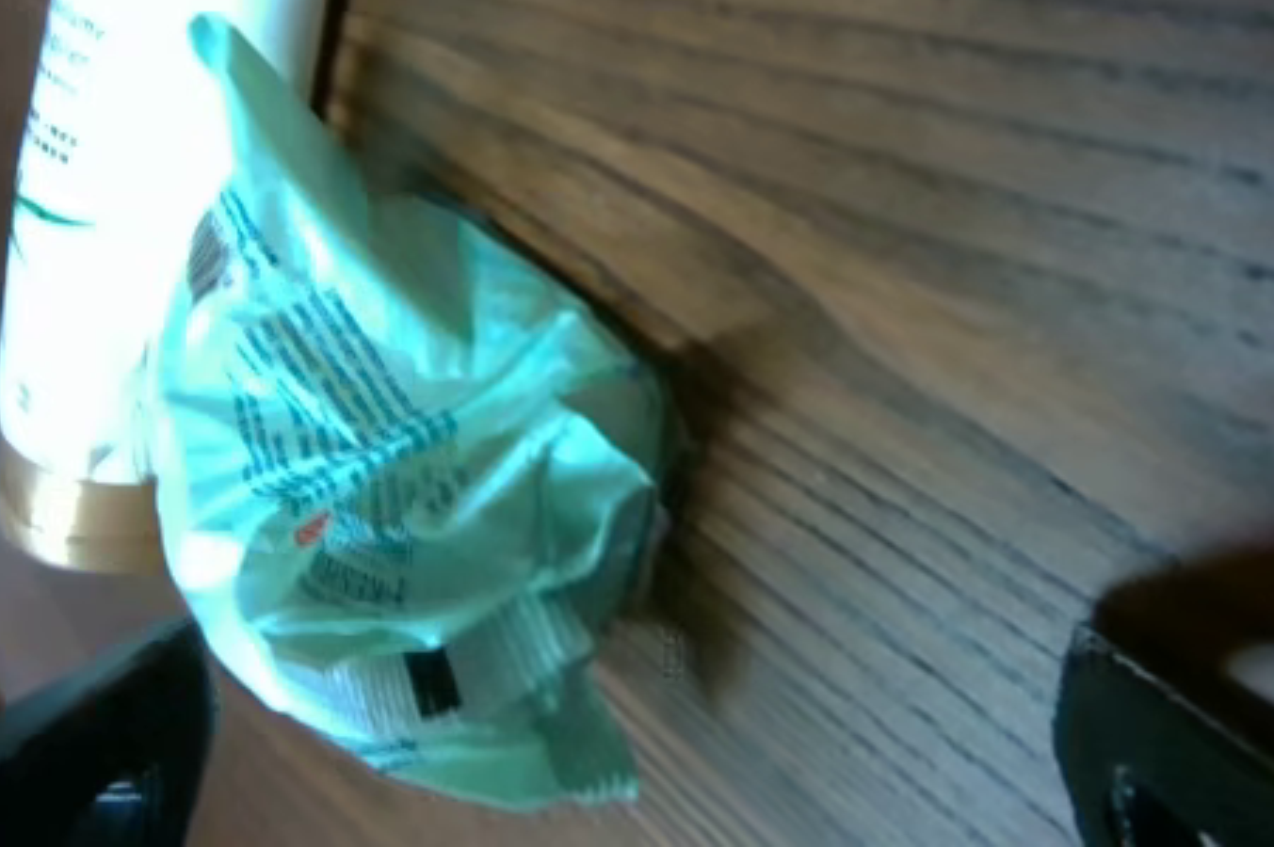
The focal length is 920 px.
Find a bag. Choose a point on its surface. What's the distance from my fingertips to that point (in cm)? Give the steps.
Where the fingertips would meet: at (628, 671), depth ≈ 9.5 cm
Bag: at (408, 410), depth ≈ 11.7 cm
Forward = object depth − fingertip depth = 11.7 − 9.5 = 2.2 cm
Right of the fingertips ≈ -2.8 cm
Down from the fingertips ≈ -2.5 cm
Straight-line distance = √(forward² + right² + down²) = √(2.2² + (-2.8)² + (-2.5)²) = 4.4 cm
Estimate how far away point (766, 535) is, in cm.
12.5
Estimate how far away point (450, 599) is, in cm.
11.0
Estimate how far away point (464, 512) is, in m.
0.113
